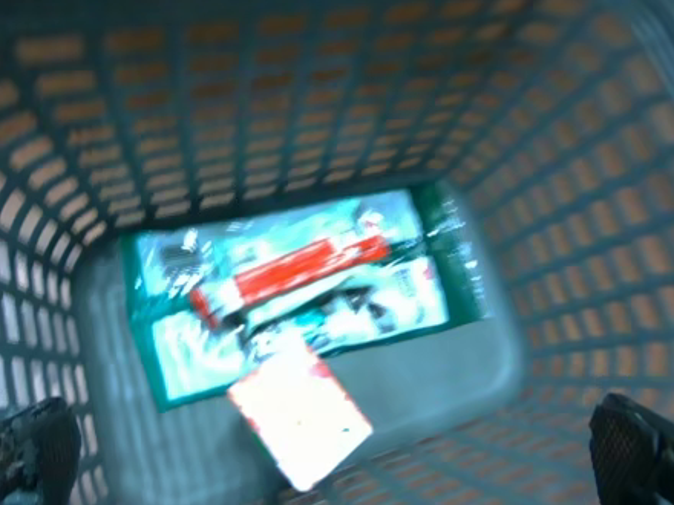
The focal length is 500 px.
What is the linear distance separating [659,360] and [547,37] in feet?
0.71

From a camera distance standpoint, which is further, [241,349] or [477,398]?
[477,398]

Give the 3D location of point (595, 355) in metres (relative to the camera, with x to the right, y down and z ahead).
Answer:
(0.190, 0.076, 0.364)

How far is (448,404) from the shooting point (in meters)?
0.43

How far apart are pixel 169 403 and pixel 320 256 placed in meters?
0.16

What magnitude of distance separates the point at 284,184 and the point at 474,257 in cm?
19.4

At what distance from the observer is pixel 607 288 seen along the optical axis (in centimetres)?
34.5

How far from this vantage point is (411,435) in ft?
1.36

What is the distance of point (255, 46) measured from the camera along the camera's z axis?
24.3 centimetres

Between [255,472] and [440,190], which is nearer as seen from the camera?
[255,472]

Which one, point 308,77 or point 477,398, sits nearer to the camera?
point 308,77

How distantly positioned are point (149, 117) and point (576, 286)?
0.32 meters

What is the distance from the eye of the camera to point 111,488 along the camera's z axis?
0.35 metres

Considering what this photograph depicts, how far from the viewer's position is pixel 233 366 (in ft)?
1.28

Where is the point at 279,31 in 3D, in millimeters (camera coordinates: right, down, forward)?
(-28, -106, 238)

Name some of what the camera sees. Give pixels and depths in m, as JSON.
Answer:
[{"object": "green-and-red packet", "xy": [308, 296], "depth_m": 0.403}]

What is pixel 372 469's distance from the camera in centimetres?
38.7

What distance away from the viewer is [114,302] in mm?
387
